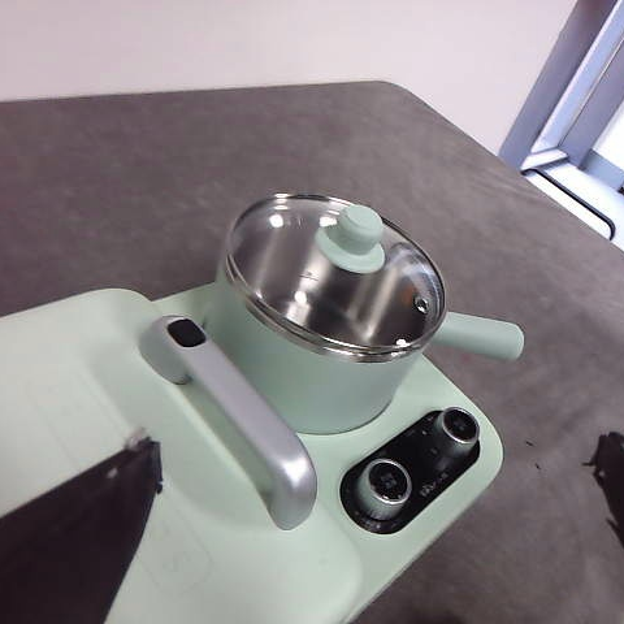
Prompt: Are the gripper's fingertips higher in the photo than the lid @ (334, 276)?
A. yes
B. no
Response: B. no

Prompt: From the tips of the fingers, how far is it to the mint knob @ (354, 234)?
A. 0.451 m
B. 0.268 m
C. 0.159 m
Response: B. 0.268 m

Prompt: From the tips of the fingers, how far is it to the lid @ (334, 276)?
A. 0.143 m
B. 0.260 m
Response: B. 0.260 m

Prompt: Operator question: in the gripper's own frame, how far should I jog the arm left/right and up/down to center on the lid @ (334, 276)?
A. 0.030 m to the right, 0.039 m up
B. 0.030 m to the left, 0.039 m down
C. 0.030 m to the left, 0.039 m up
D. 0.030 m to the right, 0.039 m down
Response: B. 0.030 m to the left, 0.039 m down

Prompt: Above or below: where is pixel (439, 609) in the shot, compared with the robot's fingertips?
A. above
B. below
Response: B. below

